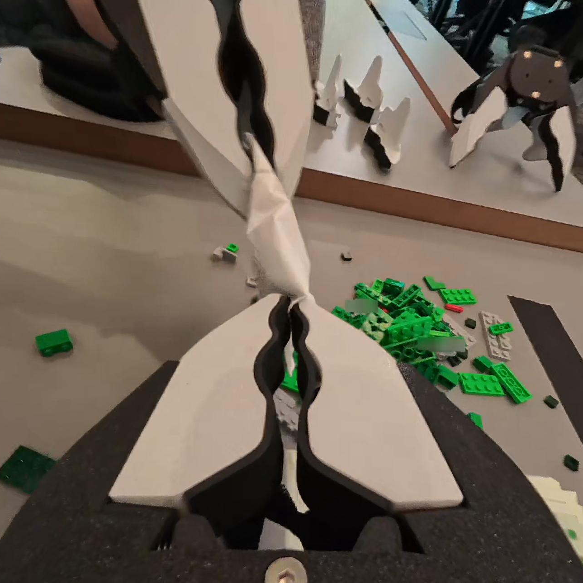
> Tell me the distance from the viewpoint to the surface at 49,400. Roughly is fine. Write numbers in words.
Nineteen centimetres.
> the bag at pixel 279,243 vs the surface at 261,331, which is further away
The bag at pixel 279,243.
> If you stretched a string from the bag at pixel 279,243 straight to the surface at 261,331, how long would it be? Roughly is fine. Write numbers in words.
Four centimetres.
